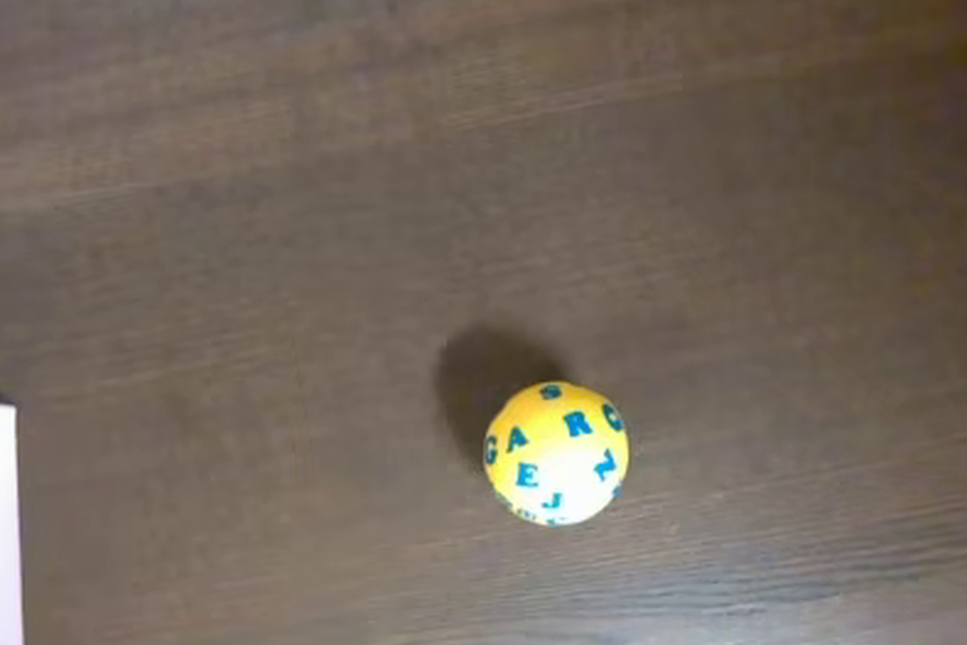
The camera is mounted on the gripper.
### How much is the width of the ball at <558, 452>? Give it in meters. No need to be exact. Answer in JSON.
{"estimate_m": 0.06}

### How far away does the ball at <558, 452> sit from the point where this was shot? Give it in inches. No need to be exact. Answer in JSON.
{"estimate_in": 13}

